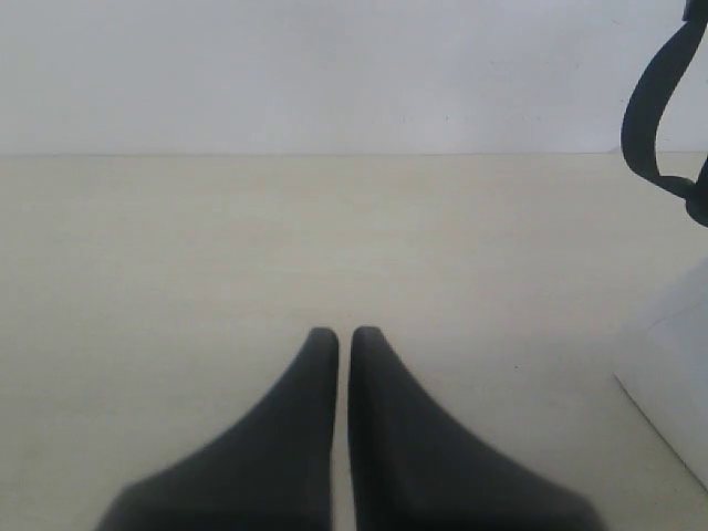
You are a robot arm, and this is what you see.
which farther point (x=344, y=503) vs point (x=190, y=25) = Point (x=190, y=25)
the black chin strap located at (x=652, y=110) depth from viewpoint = 0.274 m
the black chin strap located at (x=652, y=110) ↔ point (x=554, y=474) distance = 0.203 m
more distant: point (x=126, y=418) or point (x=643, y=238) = Point (x=643, y=238)
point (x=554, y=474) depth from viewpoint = 0.310 m
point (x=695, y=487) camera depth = 0.303 m
